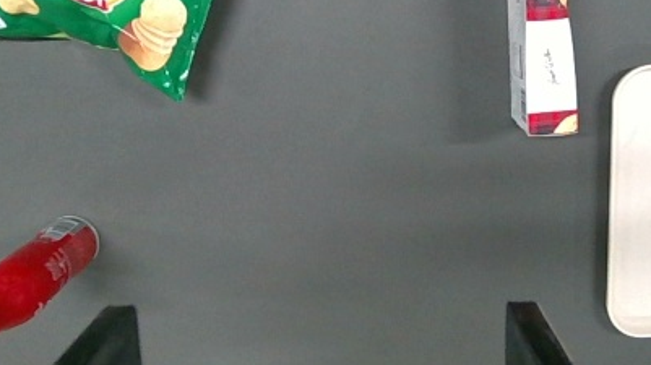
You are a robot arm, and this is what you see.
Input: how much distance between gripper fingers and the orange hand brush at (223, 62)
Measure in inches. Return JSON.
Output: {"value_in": null}
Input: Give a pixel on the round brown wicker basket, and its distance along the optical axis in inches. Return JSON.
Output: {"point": null, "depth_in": null}
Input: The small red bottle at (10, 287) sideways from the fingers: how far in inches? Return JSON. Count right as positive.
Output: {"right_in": -9.7}
